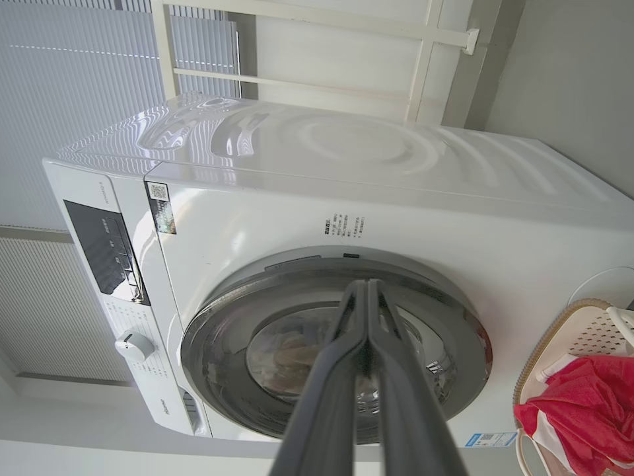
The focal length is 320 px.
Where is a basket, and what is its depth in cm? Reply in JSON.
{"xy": [593, 328], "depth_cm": 45.3}
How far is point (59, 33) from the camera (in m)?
1.01
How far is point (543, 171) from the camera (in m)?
0.55
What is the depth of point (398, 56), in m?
1.07
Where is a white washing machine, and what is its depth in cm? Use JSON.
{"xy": [244, 202], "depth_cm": 37.5}
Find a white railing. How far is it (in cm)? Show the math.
Pixel: (426, 32)
Edges: (159, 60), (428, 60)
Span in the image = 428 - 159 = 269 px
True span ≈ 83.4 cm
Distance from the camera = focal length × true span / span in the image = 320 × 83.4 / 269 = 99.2 cm
